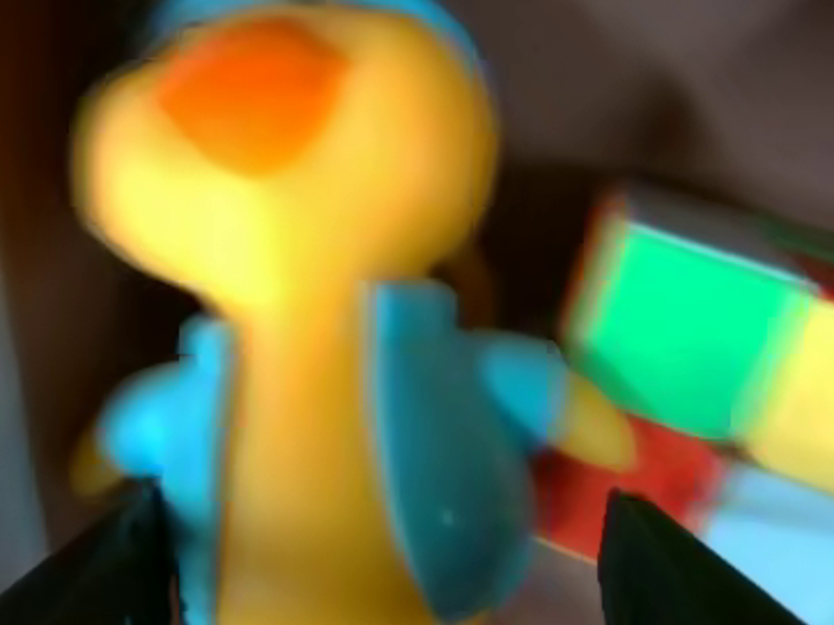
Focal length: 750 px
Estimate the straight-line distance from the gripper tips to the duck at 286,148. Give it in cm. Roughly is fine. Tell me briefly.
Answer: The distance from the fingertips to the duck at 286,148 is 5 cm.
